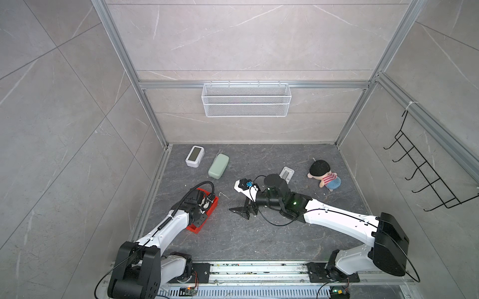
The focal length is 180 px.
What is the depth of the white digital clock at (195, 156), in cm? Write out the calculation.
Physical span ≈ 14.7 cm
Endpoints: (190, 166), (200, 145)
Span in the image = √((200 - 190)² + (166 - 145)²) = 23 px
Distance = focal length × physical span / span in the image = 180 × 14.7 / 23 = 115.0 cm
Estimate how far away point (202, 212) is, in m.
0.794
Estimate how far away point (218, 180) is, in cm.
104.4
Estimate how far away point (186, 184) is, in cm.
103.2
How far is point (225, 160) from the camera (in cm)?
111.7
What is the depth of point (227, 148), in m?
1.212
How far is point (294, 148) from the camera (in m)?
1.218
